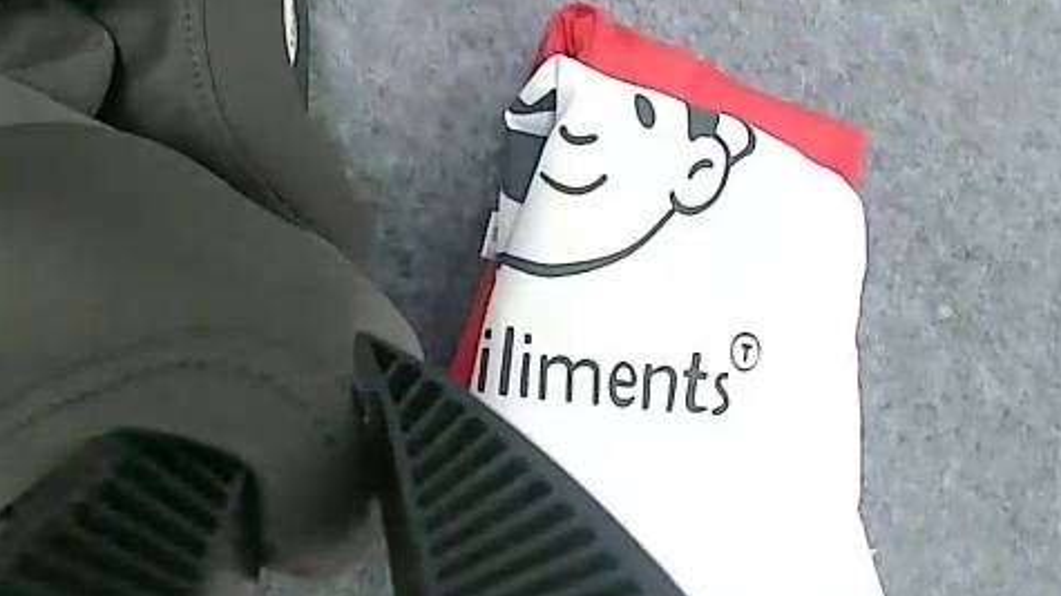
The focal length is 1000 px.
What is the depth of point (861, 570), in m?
0.314
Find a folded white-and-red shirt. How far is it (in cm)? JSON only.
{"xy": [680, 327], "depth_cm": 29.8}
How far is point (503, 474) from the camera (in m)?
0.105
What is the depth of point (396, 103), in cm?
31.3
